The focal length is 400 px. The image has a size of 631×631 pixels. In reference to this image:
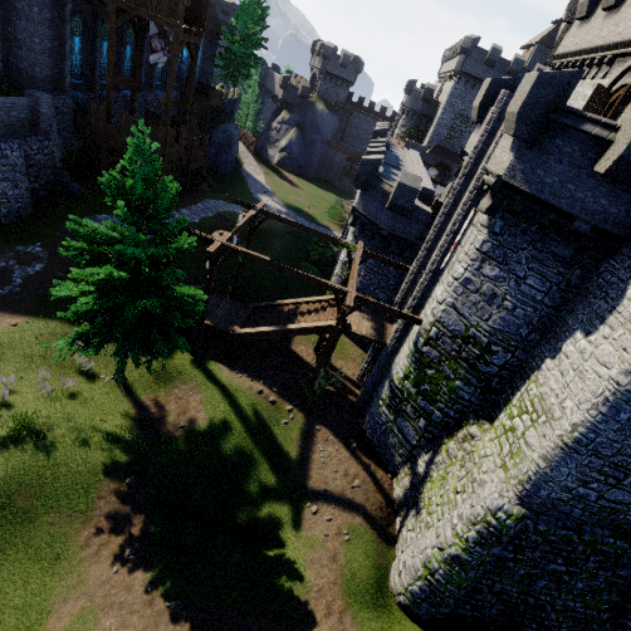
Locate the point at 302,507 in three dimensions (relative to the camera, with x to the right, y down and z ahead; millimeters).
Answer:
(-478, 7845, 16456)

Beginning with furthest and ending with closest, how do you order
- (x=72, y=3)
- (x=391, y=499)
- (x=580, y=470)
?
(x=72, y=3) > (x=391, y=499) > (x=580, y=470)

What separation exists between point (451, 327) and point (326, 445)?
8178mm

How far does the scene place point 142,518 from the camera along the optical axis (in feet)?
48.0

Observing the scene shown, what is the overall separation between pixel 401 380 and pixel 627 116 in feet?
40.9

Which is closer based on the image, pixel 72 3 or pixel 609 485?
pixel 609 485

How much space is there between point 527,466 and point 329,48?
63665 mm

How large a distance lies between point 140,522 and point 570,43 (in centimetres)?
3014

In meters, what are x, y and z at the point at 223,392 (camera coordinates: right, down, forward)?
(-4.30, 3.66, 19.34)

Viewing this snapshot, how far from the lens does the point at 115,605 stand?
41.0 feet

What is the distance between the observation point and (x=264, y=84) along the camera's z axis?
233 feet

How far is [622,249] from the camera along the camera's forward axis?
1191 centimetres

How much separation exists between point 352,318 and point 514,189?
33.9ft

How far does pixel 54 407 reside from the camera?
16234 millimetres

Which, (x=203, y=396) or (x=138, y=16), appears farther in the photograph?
(x=138, y=16)

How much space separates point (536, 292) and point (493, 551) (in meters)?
8.78

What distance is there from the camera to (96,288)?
1502 cm

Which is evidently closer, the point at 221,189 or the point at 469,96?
the point at 221,189

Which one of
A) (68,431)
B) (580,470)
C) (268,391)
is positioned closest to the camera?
(580,470)

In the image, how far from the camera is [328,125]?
204 ft

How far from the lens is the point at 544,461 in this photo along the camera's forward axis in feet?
39.6

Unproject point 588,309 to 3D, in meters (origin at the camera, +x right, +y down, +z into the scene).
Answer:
(8.82, -0.19, 12.42)

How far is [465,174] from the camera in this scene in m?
18.3
